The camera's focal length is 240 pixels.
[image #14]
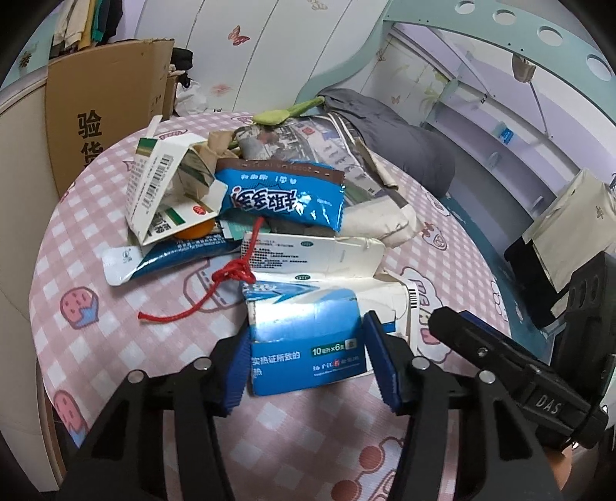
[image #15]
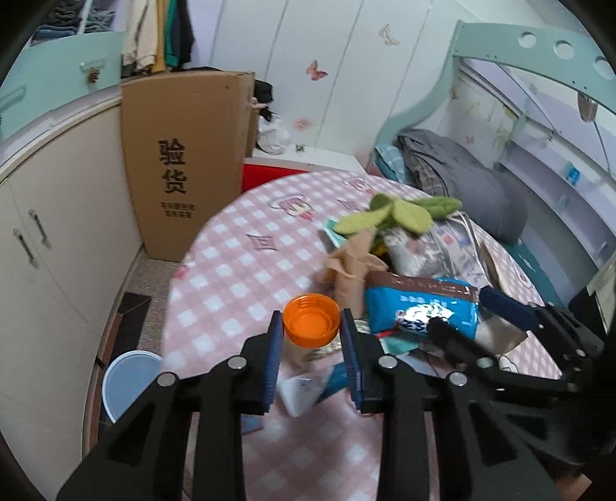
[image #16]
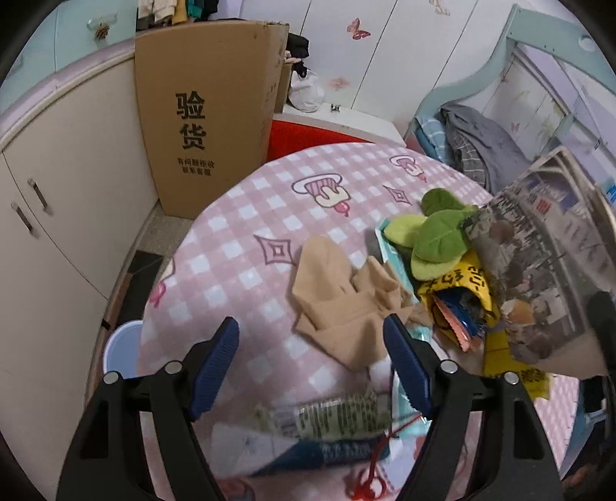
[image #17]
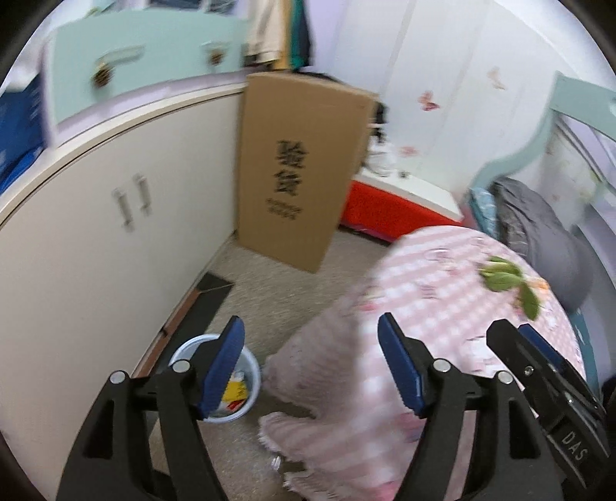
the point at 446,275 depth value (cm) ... 27.4
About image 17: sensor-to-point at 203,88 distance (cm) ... 59.7
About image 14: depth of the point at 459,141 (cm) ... 141.7
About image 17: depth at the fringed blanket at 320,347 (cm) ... 29.4
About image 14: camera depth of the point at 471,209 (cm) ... 144.0
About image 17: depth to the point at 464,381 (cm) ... 6.0
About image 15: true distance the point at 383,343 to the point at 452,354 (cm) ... 6.2
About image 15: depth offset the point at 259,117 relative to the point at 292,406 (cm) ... 92.1
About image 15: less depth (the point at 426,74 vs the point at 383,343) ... point at 383,343
